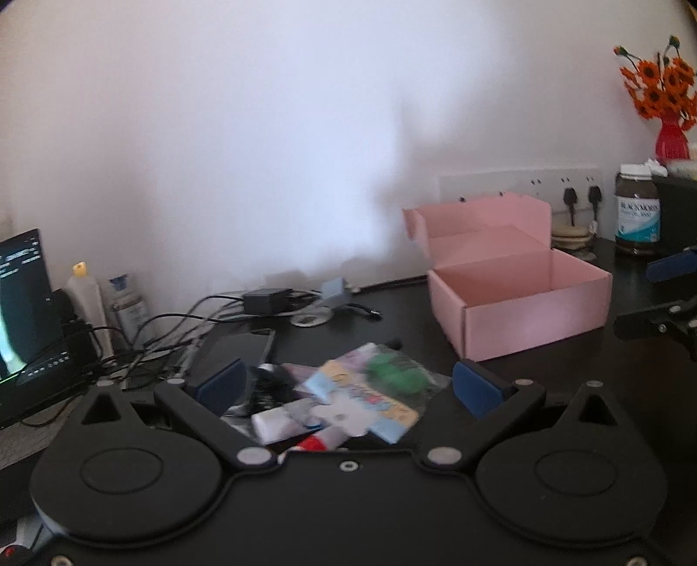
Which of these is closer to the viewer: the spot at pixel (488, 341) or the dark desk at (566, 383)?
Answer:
The dark desk at (566, 383)
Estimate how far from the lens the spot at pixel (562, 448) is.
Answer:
2.1 inches
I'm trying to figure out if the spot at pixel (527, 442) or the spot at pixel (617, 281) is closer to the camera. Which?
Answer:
The spot at pixel (527, 442)
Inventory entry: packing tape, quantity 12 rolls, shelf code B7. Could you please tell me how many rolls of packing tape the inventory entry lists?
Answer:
The entry lists 12 rolls of packing tape.
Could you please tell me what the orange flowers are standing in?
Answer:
A red vase
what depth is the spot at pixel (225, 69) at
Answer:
16.8 inches
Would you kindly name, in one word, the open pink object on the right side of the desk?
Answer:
Box
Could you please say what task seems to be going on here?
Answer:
The gripper seems to be about to pick up small items from the desk, perhaps to put them in a container.
